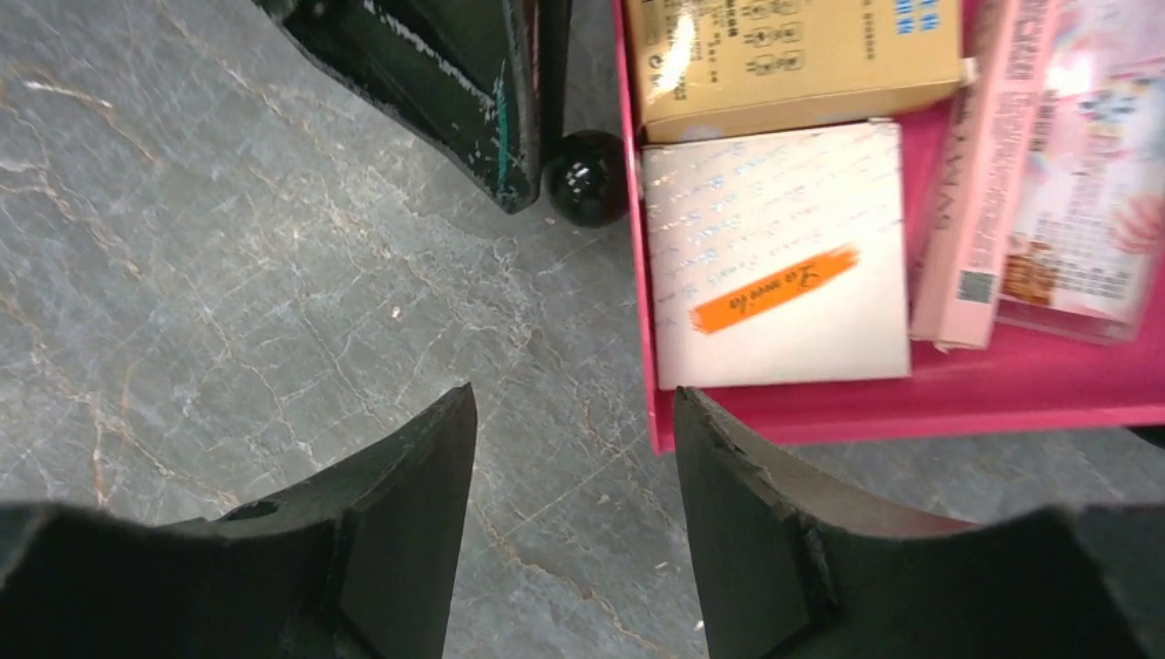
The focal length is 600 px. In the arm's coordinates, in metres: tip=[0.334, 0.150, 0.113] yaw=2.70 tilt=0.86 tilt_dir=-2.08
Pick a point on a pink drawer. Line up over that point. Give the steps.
Pink drawer: at (1046, 383)
Where the gripper would land: (558, 363)
Offset right in the image ≈ 0.157 m
Offset up in the image ≈ -0.002 m
Image right, in the arm's axes = (cos(yaw), sin(yaw)) = (cos(2.70), sin(2.70)) = (-0.904, 0.427)
Image up, in the arm's axes = (-sin(yaw), cos(yaw)) = (-0.427, -0.904)
Move = offset right × image right + offset up × image up = 0.157 × (-0.904, 0.427) + (-0.002) × (-0.427, -0.904) = (-0.141, 0.069) m
Target = tip + move = (0.334, 0.150) + (-0.141, 0.069) = (0.193, 0.219) m
Distance to move = √((-0.141)² + 0.069²) = 0.157 m
Lined up to begin with (within 0.02 m)? 0.157 ≥ 0.02, so no
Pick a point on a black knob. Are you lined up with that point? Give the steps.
Black knob: at (584, 165)
Where the gripper would land: (558, 363)
Offset right in the image ≈ 0.007 m
Offset up in the image ≈ 0.067 m
Image right, in the arm's axes = (cos(yaw), sin(yaw)) = (cos(2.70), sin(2.70)) = (-0.904, 0.427)
Image up, in the arm's axes = (-sin(yaw), cos(yaw)) = (-0.427, -0.904)
Move = offset right × image right + offset up × image up = 0.007 × (-0.904, 0.427) + 0.067 × (-0.427, -0.904) = (-0.035, -0.058) m
Target = tip + move = (0.334, 0.150) + (-0.035, -0.058) = (0.299, 0.092) m
Distance to move = √((-0.035)² + (-0.058)²) = 0.068 m
Lined up (within 0.02 m)? 0.068 ≥ 0.02, so no
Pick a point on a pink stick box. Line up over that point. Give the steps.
Pink stick box: at (992, 117)
Where the gripper would land: (558, 363)
Offset right in the image ≈ 0.122 m
Offset up in the image ≈ 0.077 m
Image right, in the arm's axes = (cos(yaw), sin(yaw)) = (cos(2.70), sin(2.70)) = (-0.904, 0.427)
Image up, in the arm's axes = (-sin(yaw), cos(yaw)) = (-0.427, -0.904)
Move = offset right × image right + offset up × image up = 0.122 × (-0.904, 0.427) + 0.077 × (-0.427, -0.904) = (-0.143, -0.018) m
Target = tip + move = (0.334, 0.150) + (-0.143, -0.018) = (0.191, 0.132) m
Distance to move = √((-0.143)² + (-0.018)²) = 0.144 m
Lined up to begin with (within 0.02 m)? 0.144 ≥ 0.02, so no
